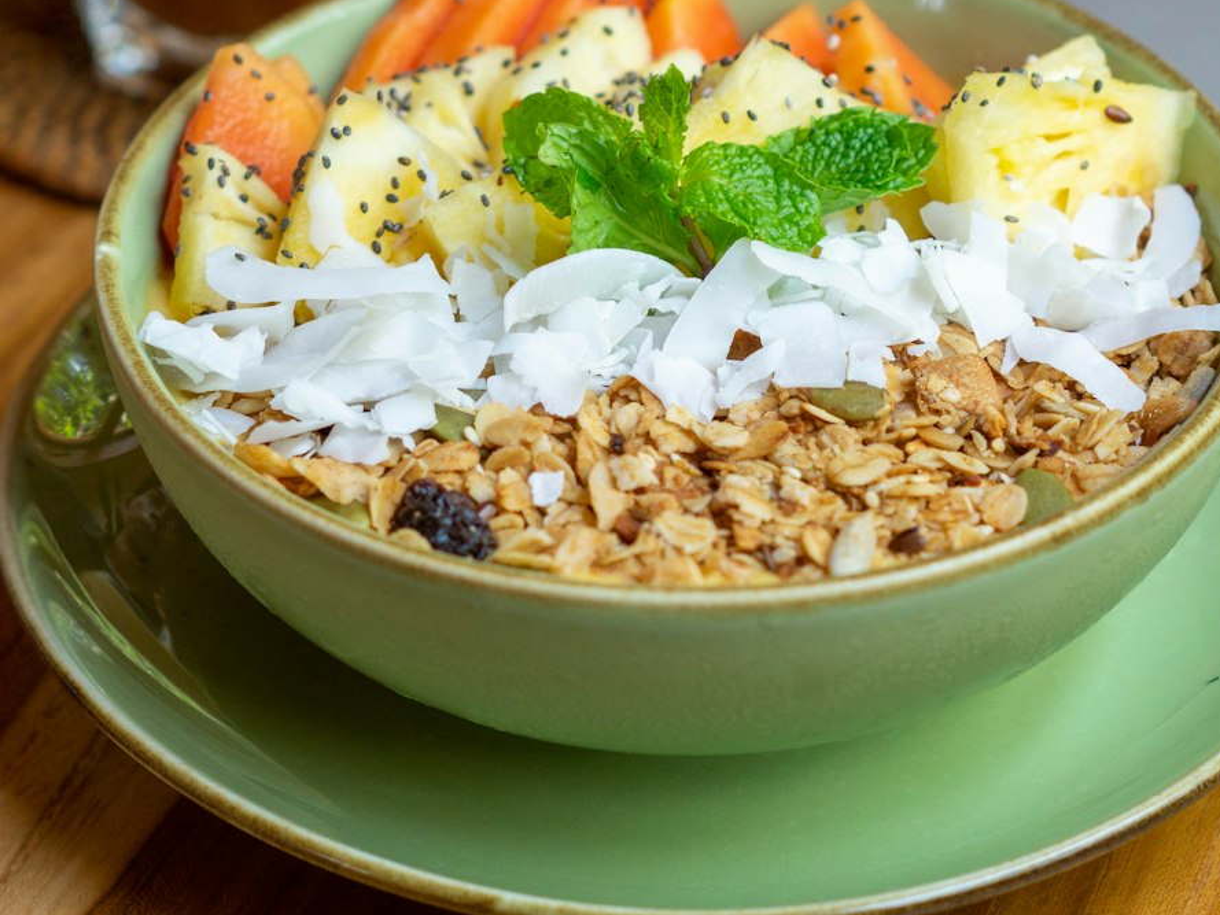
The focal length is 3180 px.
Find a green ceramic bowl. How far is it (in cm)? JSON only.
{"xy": [706, 633], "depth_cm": 38.7}
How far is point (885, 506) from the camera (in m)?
0.414
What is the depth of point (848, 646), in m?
0.392
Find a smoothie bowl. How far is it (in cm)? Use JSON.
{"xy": [690, 328], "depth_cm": 43.6}
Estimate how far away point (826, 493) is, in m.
0.417
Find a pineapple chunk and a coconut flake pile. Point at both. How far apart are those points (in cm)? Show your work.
Pineapple chunk: at (1058, 135), depth ≈ 46.0 cm
Coconut flake pile: at (670, 318), depth ≈ 44.2 cm
Difference in the image plane ≈ 6.2 cm
Depth difference = 46.0 − 44.2 = 1.8 cm
Distance = √(difference in the image plane² + depth difference²) = √(6.2² + 1.8²) = 6.5 cm
